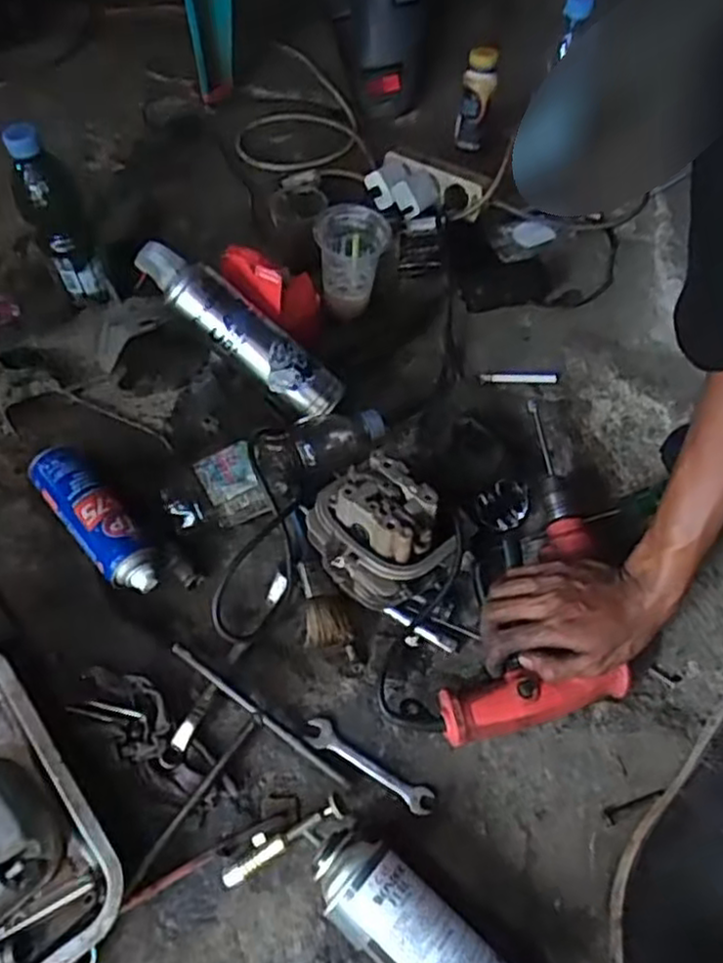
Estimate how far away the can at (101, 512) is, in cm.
70.4
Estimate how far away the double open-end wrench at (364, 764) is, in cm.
61.3
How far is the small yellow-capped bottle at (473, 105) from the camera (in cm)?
102.7
